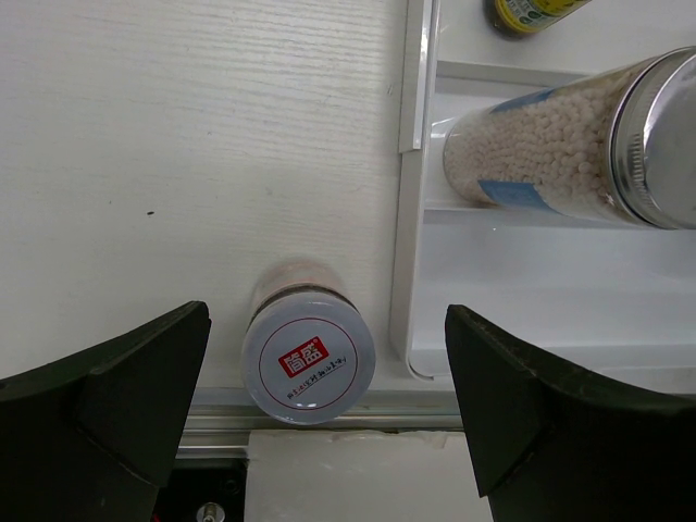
lens-to-spot at pixel (381, 363) distance:
30 centimetres.
line length the spot at pixel (152, 117) to the spot at pixel (266, 206):
8 centimetres.
closest to lens, the spot at pixel (266, 206) or the spot at pixel (37, 474):
The spot at pixel (37, 474).
distance from the spot at pixel (37, 474) to the spot at pixel (574, 253):
32 centimetres.
the spot at pixel (381, 363) / the spot at pixel (51, 77) distance:
27 centimetres.
distance from camera to the spot at pixel (574, 253):
30 centimetres.
the spot at pixel (51, 77) z-depth:
24 centimetres.
